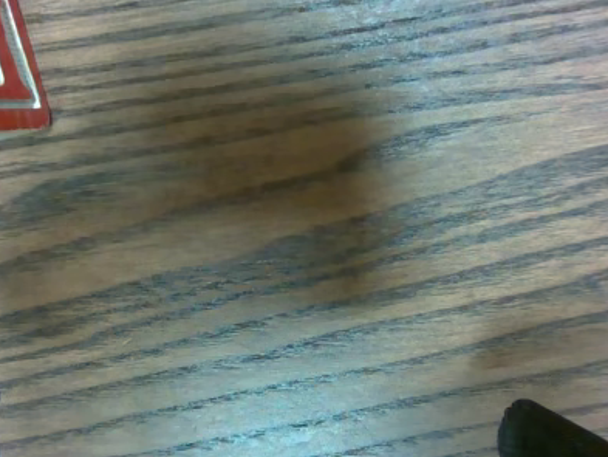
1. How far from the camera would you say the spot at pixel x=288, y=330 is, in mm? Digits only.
109
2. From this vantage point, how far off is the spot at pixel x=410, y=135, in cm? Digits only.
10.1
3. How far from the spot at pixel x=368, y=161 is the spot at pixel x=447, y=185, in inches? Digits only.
0.6
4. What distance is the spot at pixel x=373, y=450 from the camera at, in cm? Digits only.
11.6
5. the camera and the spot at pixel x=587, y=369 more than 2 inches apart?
Yes.
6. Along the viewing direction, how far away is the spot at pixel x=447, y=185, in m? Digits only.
0.103
